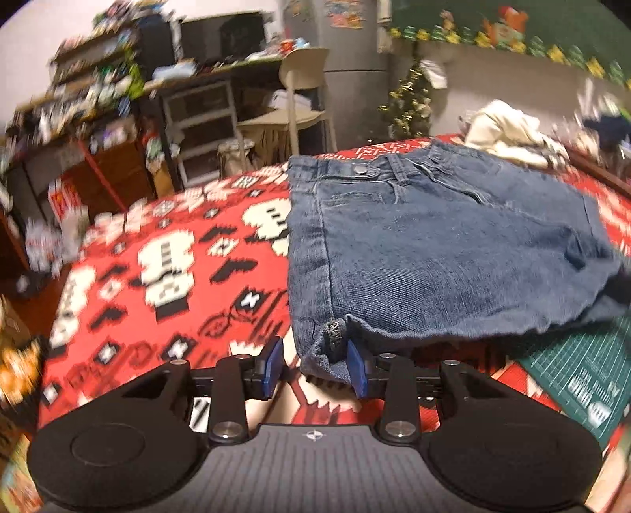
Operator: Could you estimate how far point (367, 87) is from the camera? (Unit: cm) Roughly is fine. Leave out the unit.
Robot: 159
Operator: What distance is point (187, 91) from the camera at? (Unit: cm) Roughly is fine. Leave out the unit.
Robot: 143
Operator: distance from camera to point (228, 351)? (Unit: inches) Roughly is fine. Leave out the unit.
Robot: 7
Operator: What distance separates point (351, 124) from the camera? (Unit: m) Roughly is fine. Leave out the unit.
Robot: 1.71
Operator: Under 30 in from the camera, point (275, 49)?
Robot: no
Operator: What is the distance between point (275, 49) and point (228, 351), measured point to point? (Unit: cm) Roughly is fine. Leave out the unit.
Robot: 188
